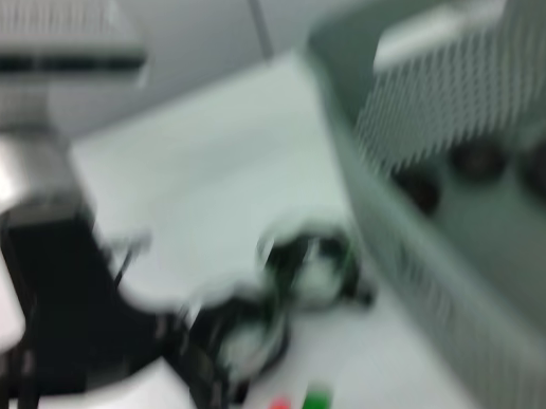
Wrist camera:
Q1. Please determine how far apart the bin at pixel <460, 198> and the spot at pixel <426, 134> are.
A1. 0.063 meters

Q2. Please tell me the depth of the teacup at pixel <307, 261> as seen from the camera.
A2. 0.469 meters

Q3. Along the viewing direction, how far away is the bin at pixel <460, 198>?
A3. 0.507 meters

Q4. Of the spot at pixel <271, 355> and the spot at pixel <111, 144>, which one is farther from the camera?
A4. the spot at pixel <111, 144>

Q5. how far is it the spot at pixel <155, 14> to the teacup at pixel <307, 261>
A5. 0.415 meters

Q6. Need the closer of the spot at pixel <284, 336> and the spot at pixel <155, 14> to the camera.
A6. the spot at pixel <284, 336>

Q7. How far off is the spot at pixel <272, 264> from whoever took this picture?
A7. 0.473 meters

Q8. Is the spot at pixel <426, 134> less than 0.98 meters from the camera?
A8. yes

